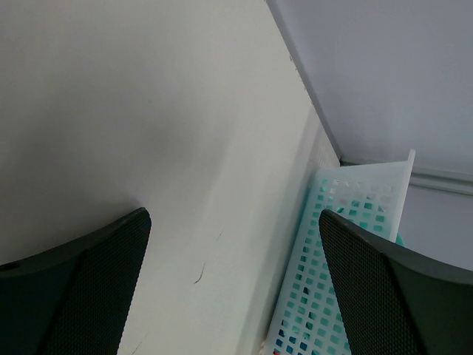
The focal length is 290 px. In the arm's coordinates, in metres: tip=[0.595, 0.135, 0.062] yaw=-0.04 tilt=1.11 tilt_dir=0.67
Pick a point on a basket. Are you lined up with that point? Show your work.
Basket: at (366, 194)
Spot straight below the gripper: (177, 198)
Offset right in the image ~ 0.203 m
Offset up in the image ~ -0.037 m
Image right, in the arm's axes = (cos(yaw), sin(yaw)) = (cos(-0.04), sin(-0.04)) = (0.999, -0.040)
Image up, in the arm's axes = (-sin(yaw), cos(yaw)) = (0.040, 0.999)
Move = offset right * image right + offset up * image up = 0.203 * (0.999, -0.040) + (-0.037) * (0.040, 0.999) = (0.201, -0.045) m
Target = tip + move = (0.595, 0.135) + (0.201, -0.045) = (0.796, 0.090) m
Length of the move = sqrt(0.201**2 + (-0.045)**2) = 0.206 m
Lined up (within 0.02 m)? 0.206 >= 0.02, so no
